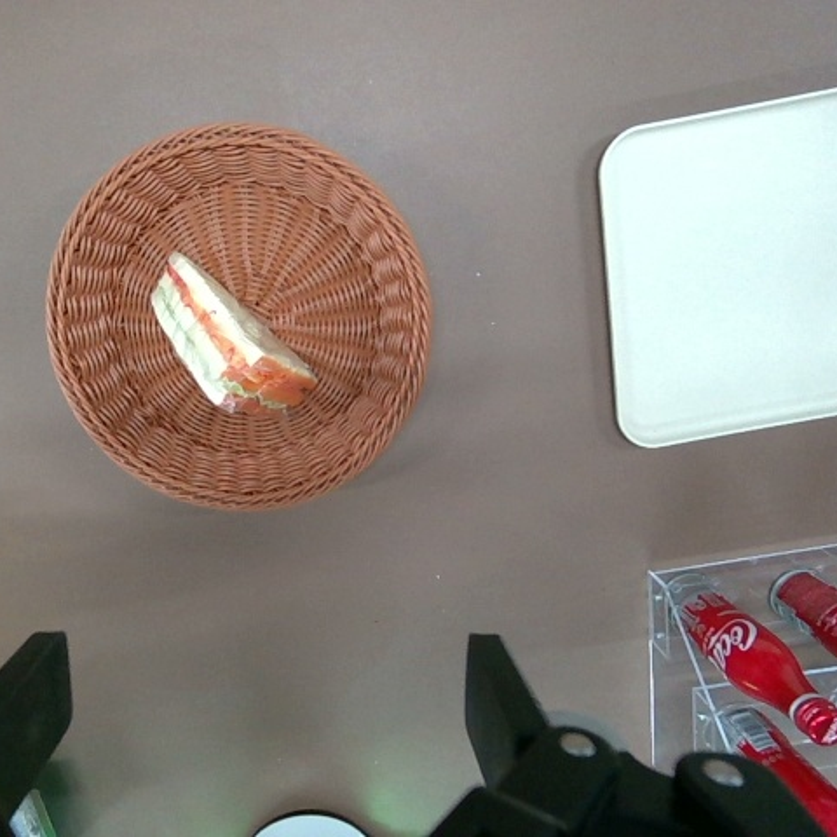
If the camera pans steadily, which direction, right or left, keeps the sandwich in view the longest?
Answer: left
Reading the photo left to right like a line of English text, do you come to the sandwich before or after the photo's centre?
Answer: before
